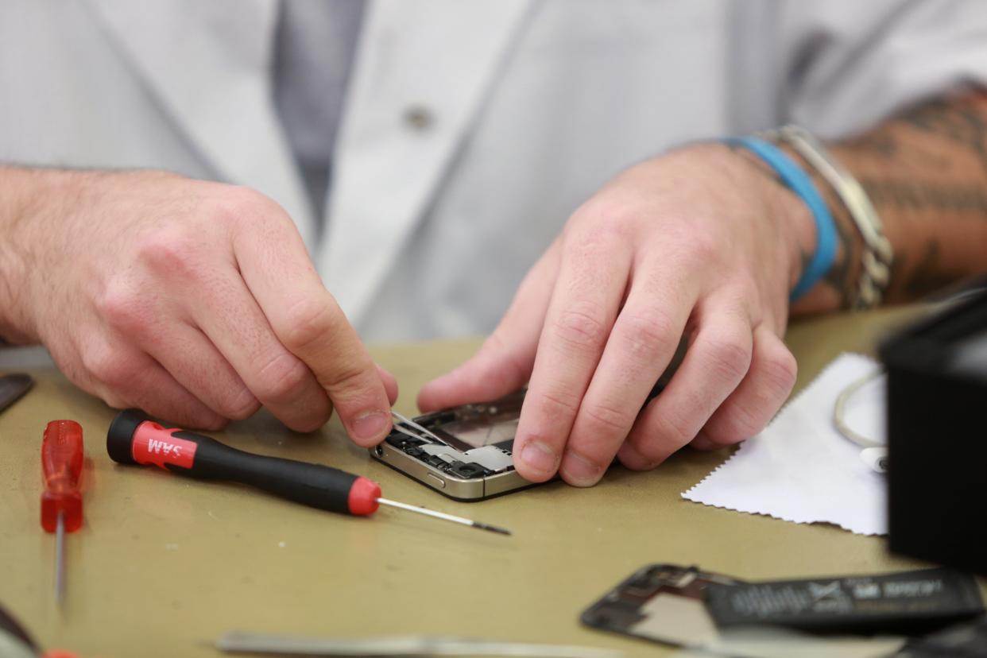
| the precision screwdriver at (x=252, y=469) size along longest axis (inches) | 6.0 |
| camera-to-precision screwdriver at (x=252, y=469) distance (inches) | 22.1 |
